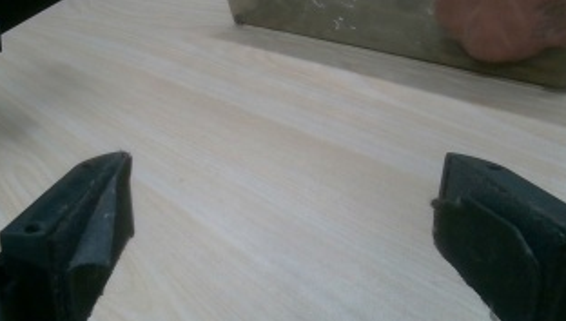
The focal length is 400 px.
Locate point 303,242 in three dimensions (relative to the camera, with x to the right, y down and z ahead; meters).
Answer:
(0.009, 0.038, 0.190)

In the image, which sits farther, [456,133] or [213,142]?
[213,142]

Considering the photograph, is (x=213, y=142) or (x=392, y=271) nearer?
(x=392, y=271)

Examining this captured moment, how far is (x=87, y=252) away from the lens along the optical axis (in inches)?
2.81

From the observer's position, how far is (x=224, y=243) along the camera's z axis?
0.645ft

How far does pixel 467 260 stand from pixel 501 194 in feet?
0.060

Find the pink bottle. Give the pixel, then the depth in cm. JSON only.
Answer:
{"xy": [508, 9], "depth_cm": 20.7}

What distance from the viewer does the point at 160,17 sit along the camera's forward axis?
397 mm

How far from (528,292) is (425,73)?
0.203 m

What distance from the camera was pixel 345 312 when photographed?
0.540ft

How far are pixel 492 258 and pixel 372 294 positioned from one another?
92 millimetres

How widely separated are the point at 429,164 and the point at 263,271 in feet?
0.326

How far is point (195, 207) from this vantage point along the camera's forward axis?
0.215 metres

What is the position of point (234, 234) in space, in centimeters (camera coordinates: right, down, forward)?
(-2.5, 3.7, 19.9)

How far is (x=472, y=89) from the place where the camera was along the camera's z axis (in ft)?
0.786

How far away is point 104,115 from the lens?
293 mm

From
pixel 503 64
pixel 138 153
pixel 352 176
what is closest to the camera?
pixel 352 176

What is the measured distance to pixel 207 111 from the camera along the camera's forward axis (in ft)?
0.893
